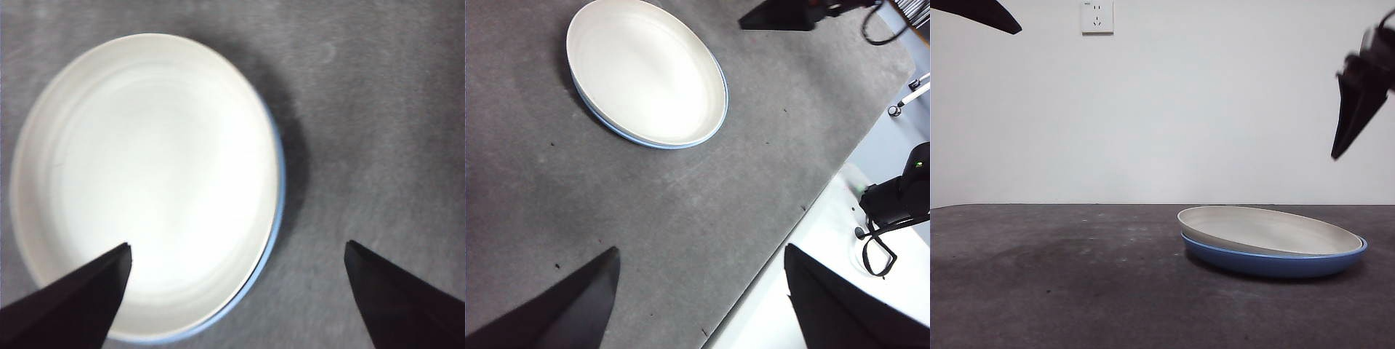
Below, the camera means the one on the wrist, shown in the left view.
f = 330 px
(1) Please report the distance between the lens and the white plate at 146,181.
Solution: Approximately 25.3 centimetres.
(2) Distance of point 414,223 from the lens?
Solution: Approximately 19.2 centimetres.
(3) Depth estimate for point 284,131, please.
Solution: Approximately 22.8 centimetres.
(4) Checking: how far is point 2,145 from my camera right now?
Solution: Approximately 32.4 centimetres.
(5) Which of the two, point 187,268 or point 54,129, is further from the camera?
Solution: Point 54,129.
